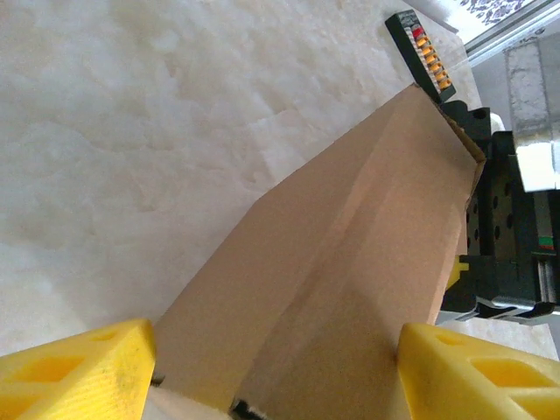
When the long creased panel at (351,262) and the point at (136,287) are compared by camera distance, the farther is the point at (136,287).
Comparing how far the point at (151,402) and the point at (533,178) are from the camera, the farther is the point at (151,402).
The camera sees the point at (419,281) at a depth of 114 mm.
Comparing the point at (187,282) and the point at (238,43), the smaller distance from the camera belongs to the point at (187,282).
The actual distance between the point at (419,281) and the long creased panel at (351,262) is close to 29 mm.
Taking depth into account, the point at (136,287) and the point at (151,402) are 66 mm apart.
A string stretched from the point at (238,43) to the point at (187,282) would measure 216 mm.
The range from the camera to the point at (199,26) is 287 mm.
